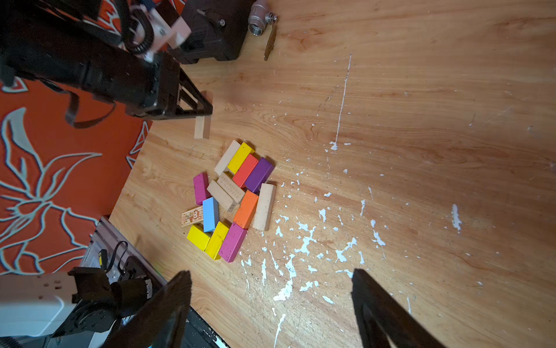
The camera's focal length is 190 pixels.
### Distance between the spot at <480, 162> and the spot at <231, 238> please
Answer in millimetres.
It comes to 370 mm.

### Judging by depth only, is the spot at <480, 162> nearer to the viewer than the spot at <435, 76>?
Yes

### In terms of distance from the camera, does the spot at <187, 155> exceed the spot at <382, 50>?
Yes

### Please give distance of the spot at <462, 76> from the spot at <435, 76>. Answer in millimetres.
approx 30 mm

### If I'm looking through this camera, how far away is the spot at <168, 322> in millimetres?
77 mm from the camera.

